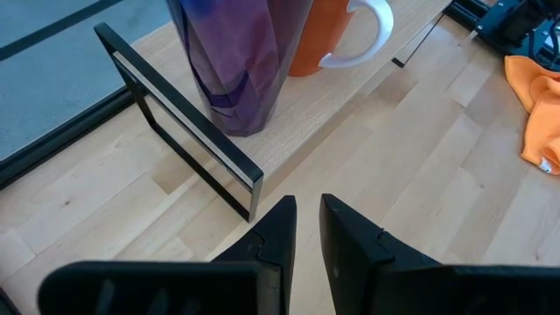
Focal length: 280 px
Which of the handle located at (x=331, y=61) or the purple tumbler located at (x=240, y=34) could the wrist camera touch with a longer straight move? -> the handle
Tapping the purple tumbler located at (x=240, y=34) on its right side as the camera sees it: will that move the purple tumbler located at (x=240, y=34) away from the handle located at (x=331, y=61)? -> yes
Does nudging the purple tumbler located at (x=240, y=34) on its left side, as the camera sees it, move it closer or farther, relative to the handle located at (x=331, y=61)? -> closer
